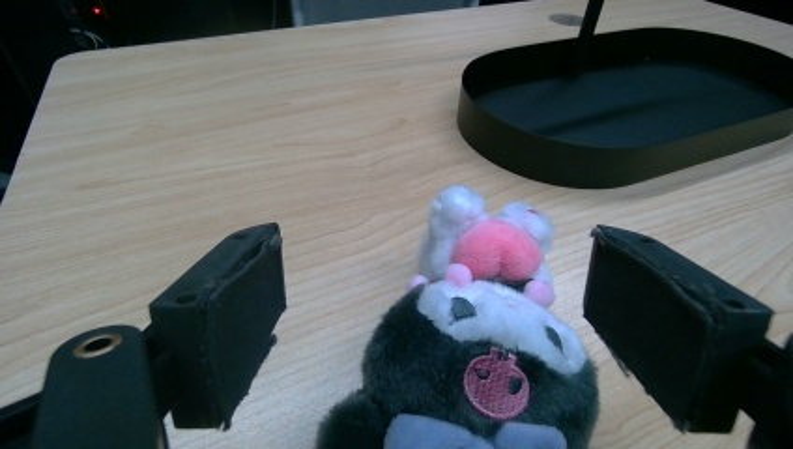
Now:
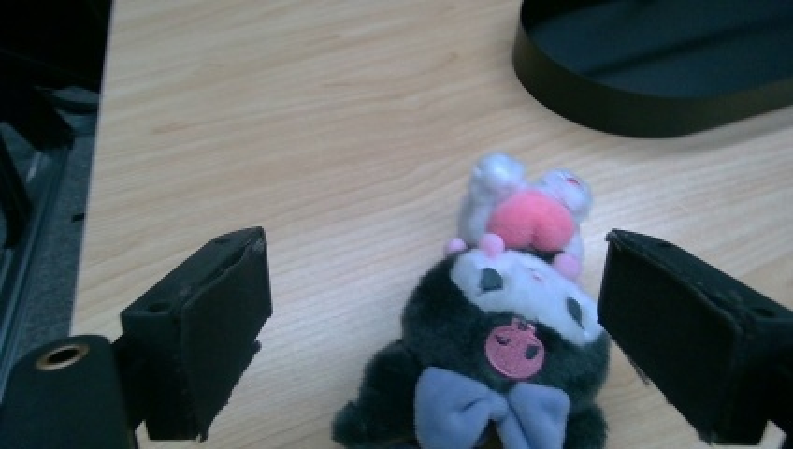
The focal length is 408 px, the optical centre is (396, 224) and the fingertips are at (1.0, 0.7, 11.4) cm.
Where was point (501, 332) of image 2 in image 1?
[479, 363]
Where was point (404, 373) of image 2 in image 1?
[370, 426]
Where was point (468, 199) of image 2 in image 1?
[428, 234]
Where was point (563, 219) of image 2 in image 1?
[530, 246]
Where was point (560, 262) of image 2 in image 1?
[532, 289]
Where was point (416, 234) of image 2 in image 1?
[372, 283]
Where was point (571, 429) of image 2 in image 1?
out of view
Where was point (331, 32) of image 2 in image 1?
[282, 100]
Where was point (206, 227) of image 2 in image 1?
[129, 284]
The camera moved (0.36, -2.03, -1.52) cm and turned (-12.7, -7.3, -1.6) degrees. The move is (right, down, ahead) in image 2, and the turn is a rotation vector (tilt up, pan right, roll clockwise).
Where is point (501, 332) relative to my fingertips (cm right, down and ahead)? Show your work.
Same point in image 1: (479, 363)
Lens distortion: small
With the camera's turn undone = (479, 363) rotated by (12.7, 7.3, 1.6) degrees = (527, 273)
Parallax in y = 273 - 332 = -59 px
Pixels from centre = 273 - 224 = 49 px
Depth = (focal length * move down - pixels from centre * move ahead) / parallax = (408 * (-2.03) - 49 * (-1.52)) / (-59) = (-828.24 - (-74.48)) / (-59) = -753.76 / (-59) = 12.8 cm
Right of the camera = (x - centre x) * depth / focal length = (501 - 396) * 12.8 / 408 = 3.3 cm
Down from the camera = (y - centre y) * depth / focal length = (332 - 224) * 12.8 / 408 = 3.4 cm
Offset = (right, down, depth) - fingertips = (3.3, 3.4, 12.8) - (1.0, 0.7, 11.4) = (2.3, 2.7, 1.4) cm
Would the fingertips close on that exact spot? no
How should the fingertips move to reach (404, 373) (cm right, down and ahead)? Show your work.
Same point in image 1: (370, 426)
Lens distortion: small
With the camera's turn undone = (370, 426) rotated by (12.7, 7.3, 1.6) degrees = (418, 323)
Parallax in y = 323 - 373 = -50 px
Pixels from centre = 323 - 224 = 99 px
Depth = (focal length * move down - pixels from centre * move ahead) / parallax = (408 * (-2.03) - 99 * (-1.52)) / (-50) = (-828.24 - (-150.48)) / (-50) = -677.76 / (-50) = 13.6 cm
Right of the camera = (x - centre x) * depth / focal length = (404 - 396) * 13.6 / 408 = 0.3 cm
Down from the camera = (y - centre y) * depth / focal length = (373 - 224) * 13.6 / 408 = 5.0 cm
Offset = (right, down, depth) - fingertips = (0.3, 5.0, 13.6) - (1.0, 0.7, 11.4) = (-0.7, 4.3, 2.2) cm
Would the fingertips close on that exact spot? no
